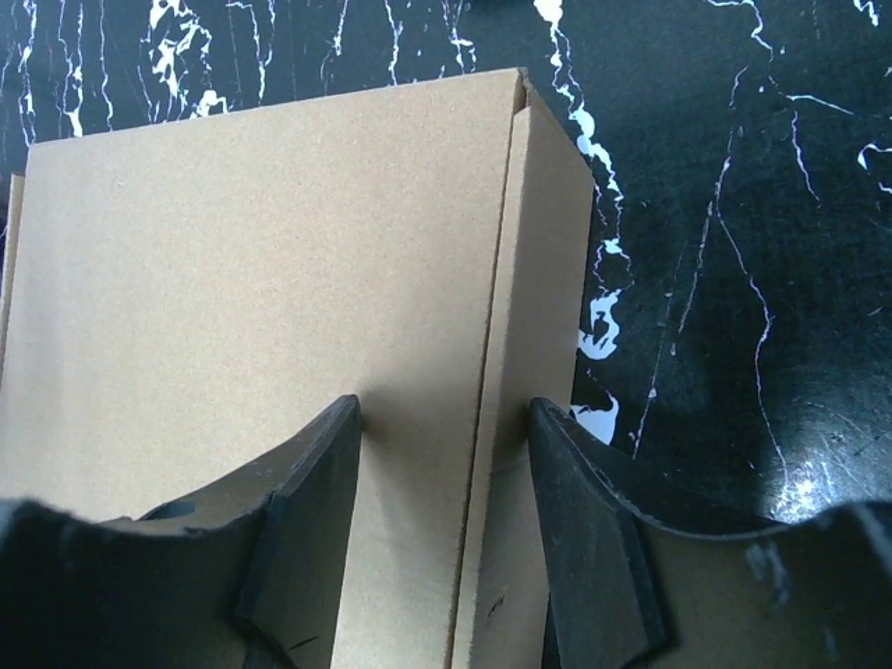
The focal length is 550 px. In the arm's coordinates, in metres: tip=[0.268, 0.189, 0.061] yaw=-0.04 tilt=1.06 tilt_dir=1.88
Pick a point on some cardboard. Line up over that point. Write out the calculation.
Cardboard: pixel (230, 272)
Going straight down, the gripper lands at: (445, 411)
Offset right in the picture ≈ -0.072 m
Offset up in the picture ≈ 0.045 m
Picture right, in the arm's axes = (cos(yaw), sin(yaw)) = (cos(-0.04), sin(-0.04)) = (0.999, -0.040)
Picture up, in the arm's axes = (-sin(yaw), cos(yaw)) = (0.040, 0.999)
Move = offset right · picture right + offset up · picture up = -0.072 · (0.999, -0.040) + 0.045 · (0.040, 0.999) = (-0.070, 0.048) m
Goal = tip + move = (0.268, 0.189) + (-0.070, 0.048) = (0.198, 0.237) m
Length of the move = √((-0.070)² + 0.048²) = 0.085 m
Lined up before moving (within 0.02 m)? 0.085 ≥ 0.02, so no
